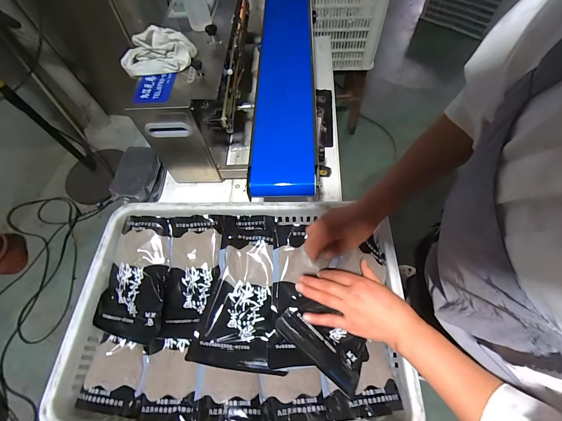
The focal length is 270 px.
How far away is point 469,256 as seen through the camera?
241 millimetres

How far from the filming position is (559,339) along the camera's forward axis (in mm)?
179

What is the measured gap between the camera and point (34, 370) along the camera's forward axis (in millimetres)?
1192

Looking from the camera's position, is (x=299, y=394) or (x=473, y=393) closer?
(x=473, y=393)

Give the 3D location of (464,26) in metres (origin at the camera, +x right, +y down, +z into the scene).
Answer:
(1.457, -1.464, 2.146)

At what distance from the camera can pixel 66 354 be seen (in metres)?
0.481

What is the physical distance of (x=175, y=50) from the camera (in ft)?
1.821

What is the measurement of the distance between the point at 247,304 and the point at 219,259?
0.339ft

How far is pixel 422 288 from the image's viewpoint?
1.839ft

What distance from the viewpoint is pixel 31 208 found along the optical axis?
156.6cm

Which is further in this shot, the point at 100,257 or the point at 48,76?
the point at 48,76

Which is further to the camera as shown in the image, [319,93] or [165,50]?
[319,93]

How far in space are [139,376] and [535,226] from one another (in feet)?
2.032

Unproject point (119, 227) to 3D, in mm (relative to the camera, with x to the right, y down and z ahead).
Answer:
(-361, 38, 603)

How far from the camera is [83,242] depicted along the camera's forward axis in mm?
1514

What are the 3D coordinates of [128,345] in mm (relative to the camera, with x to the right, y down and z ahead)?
(-297, 263, 528)

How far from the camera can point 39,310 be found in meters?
1.316

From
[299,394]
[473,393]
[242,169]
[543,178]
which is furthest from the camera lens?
[242,169]

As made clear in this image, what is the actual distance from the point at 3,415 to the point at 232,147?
4.942 feet

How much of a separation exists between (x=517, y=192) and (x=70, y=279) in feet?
5.858

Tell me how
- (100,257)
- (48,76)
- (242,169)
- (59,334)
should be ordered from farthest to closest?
1. (48,76)
2. (59,334)
3. (242,169)
4. (100,257)

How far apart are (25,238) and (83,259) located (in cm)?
34.2

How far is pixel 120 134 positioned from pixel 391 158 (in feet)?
5.784
